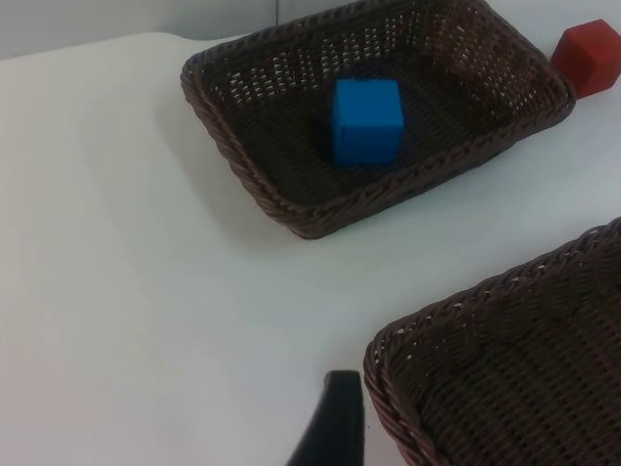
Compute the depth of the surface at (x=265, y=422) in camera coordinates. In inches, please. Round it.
17 inches
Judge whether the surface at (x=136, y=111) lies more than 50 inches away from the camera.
nope
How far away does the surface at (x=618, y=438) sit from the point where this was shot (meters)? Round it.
0.42 meters
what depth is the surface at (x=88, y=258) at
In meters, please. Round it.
0.48 meters
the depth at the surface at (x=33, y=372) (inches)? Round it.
17 inches
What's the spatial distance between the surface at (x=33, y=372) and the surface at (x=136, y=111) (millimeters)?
252 millimeters
